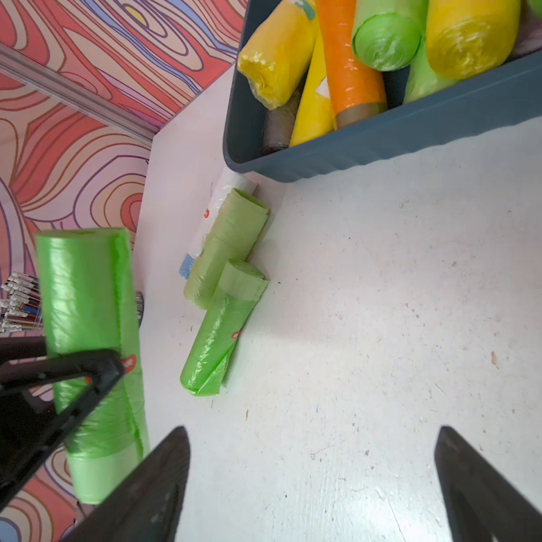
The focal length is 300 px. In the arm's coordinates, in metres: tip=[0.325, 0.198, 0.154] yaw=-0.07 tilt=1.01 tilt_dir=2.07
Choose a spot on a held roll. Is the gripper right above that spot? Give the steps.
Held roll: at (90, 301)
Where the gripper would land: (455, 412)
Error right in the image ≈ -0.120 m
Error up in the image ≈ 0.055 m
Image right, in the arm's axes = (cos(yaw), sin(yaw)) = (cos(-0.07), sin(-0.07)) = (0.998, -0.070)
Image up, in the arm's axes = (-sin(yaw), cos(yaw)) = (0.070, 0.998)
Move = error right × image right + error up × image up = -0.120 × (0.998, -0.070) + 0.055 × (0.070, 0.998) = (-0.116, 0.063) m
New position = tip + move = (0.325, 0.198) + (-0.116, 0.063) = (0.209, 0.261) m
Distance to move = √((-0.116)² + 0.063²) = 0.132 m
Lined up (within 0.02 m)? 0.132 ≥ 0.02, so no
